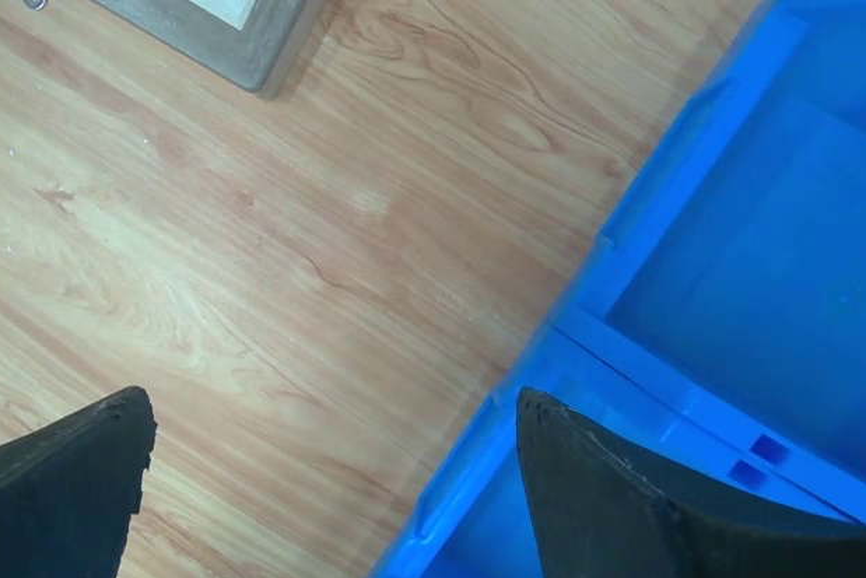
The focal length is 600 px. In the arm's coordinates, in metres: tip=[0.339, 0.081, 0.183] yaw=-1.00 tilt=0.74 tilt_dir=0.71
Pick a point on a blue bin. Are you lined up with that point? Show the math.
Blue bin: pixel (746, 325)
Spot straight below the gripper: (385, 319)
Gap right in the picture ≈ 0.174 m
Gap up in the picture ≈ -0.001 m
Picture right, in the arm's axes = (cos(yaw), sin(yaw)) = (cos(-1.00), sin(-1.00)) = (0.540, -0.841)
Picture up, in the arm's axes = (-sin(yaw), cos(yaw)) = (0.841, 0.540)
Move = gap right * picture right + gap up * picture up = 0.174 * (0.540, -0.841) + (-0.001) * (0.841, 0.540) = (0.093, -0.147) m
Goal = tip + move = (0.339, 0.081) + (0.093, -0.147) = (0.432, -0.066) m
Distance to move = sqrt(0.093^2 + (-0.147)^2) = 0.174 m
Lined up (within 0.02 m)? 0.174 >= 0.02, so no
